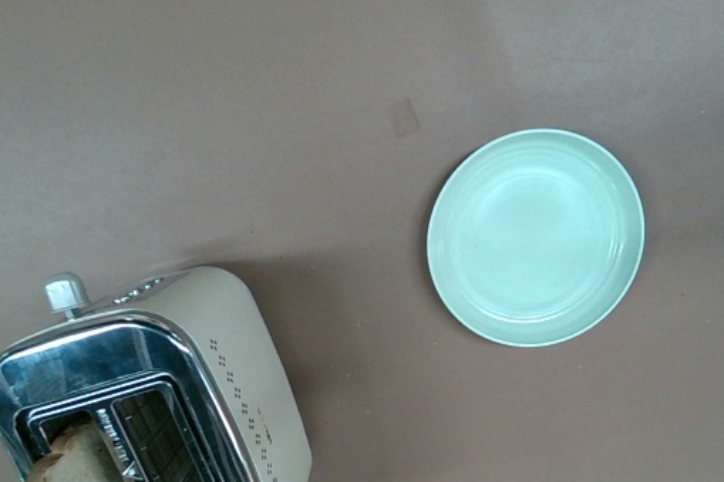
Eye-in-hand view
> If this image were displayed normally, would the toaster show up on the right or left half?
left
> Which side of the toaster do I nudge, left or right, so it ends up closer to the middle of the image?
left
